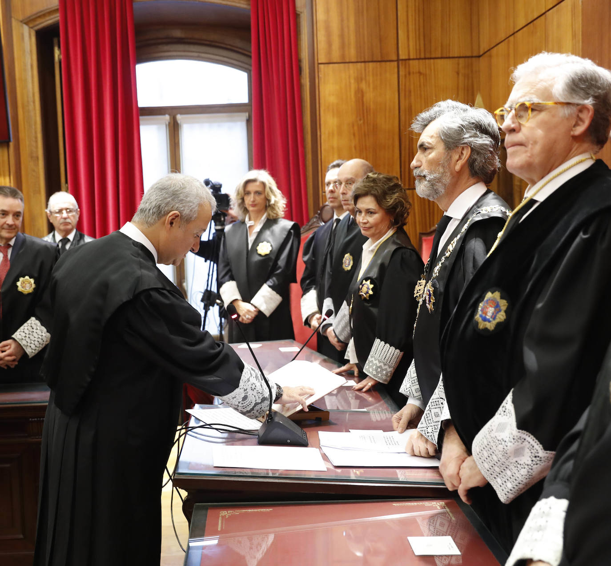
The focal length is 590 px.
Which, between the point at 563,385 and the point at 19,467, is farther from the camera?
the point at 19,467

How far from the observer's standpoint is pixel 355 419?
1901 millimetres

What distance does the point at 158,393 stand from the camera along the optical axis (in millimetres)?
1708

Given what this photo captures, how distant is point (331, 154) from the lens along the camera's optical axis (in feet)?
15.8

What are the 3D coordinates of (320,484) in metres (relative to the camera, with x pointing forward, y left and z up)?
(1.36, -0.04, -0.46)

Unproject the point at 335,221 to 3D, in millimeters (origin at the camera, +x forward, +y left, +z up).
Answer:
(3592, -185, 374)

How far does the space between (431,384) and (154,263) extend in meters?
0.89

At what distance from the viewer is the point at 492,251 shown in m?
1.26

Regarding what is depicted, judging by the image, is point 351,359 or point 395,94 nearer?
point 351,359

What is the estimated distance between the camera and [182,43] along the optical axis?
568cm

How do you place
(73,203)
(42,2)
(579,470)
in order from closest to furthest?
(579,470), (73,203), (42,2)

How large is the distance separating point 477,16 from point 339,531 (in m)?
4.59

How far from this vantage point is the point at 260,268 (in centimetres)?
393

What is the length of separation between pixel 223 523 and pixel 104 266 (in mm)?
800

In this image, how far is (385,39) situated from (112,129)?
2428 millimetres

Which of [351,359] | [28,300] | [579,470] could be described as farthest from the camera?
[28,300]

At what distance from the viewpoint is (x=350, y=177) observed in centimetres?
339

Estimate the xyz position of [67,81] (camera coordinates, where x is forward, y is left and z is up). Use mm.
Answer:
(5039, 2031, 1721)

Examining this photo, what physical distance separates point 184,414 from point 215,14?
11.6 ft

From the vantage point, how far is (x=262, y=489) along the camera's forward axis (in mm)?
1369

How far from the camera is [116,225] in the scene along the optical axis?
16.9 ft

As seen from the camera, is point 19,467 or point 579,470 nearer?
point 579,470

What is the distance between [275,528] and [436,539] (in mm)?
327
